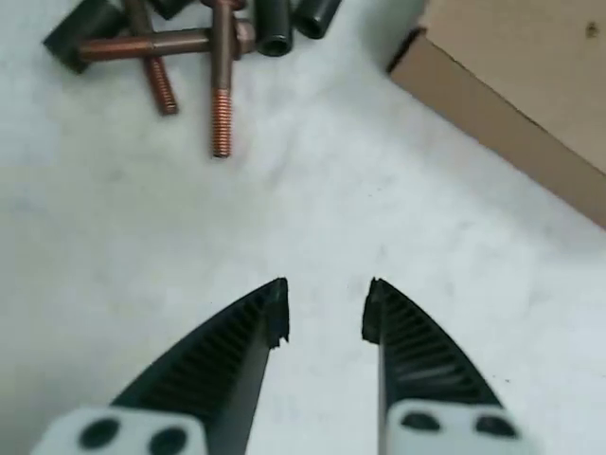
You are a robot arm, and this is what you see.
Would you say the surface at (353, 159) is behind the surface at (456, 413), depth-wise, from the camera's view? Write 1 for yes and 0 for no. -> 1
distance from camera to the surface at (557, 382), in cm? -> About 21.7 cm from the camera.
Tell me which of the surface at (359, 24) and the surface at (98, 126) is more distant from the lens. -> Farther: the surface at (359, 24)
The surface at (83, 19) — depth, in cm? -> 18.8 cm, roughly.
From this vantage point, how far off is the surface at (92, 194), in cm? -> 18.7 cm or so.
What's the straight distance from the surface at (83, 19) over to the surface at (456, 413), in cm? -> Around 20.9 cm, point to point.
